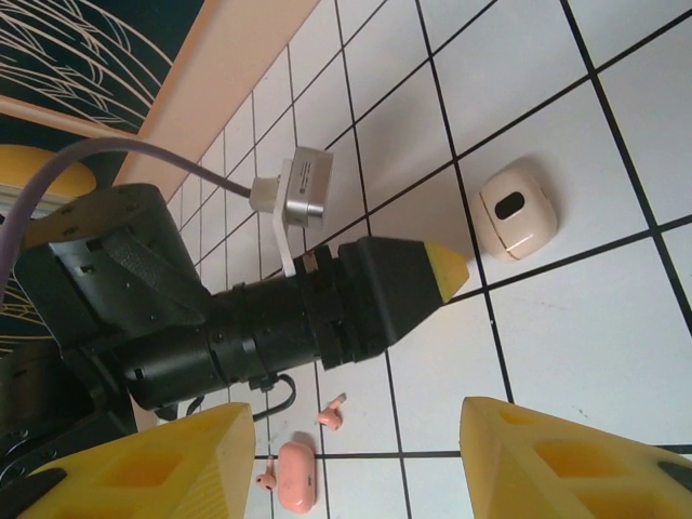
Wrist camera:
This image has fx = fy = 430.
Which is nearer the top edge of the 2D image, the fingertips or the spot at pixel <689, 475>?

The fingertips are nearer the top of the 2D image than the spot at pixel <689, 475>.

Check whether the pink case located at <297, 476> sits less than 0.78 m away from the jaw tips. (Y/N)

Y

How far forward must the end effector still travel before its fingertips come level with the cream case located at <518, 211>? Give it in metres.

Estimated 0.165 m.

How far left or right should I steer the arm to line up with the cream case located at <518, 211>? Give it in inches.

3.8 in to the right, approximately.

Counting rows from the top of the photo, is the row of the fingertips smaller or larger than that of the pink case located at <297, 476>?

The row number is smaller for the fingertips.

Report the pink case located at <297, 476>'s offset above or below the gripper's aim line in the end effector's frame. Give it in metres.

It's 0.272 m down.

